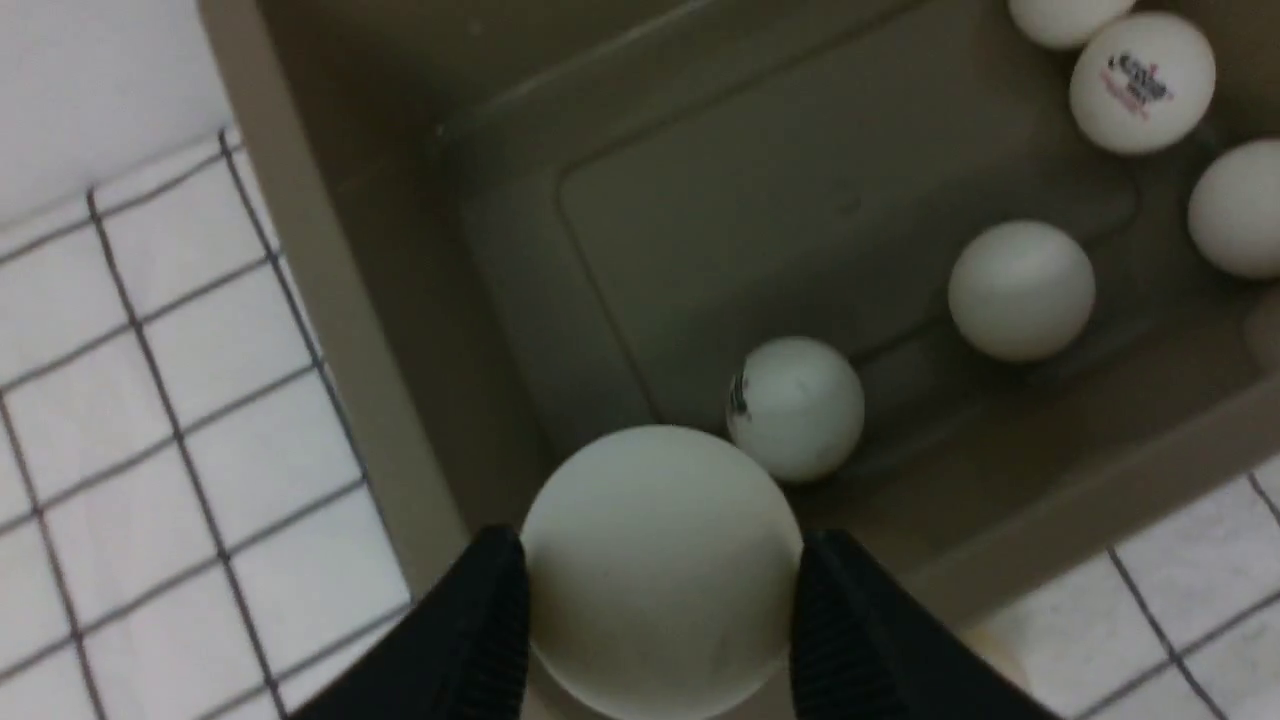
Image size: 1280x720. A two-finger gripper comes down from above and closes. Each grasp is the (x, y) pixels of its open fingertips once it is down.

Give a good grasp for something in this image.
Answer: [[896, 315], [1108, 291]]

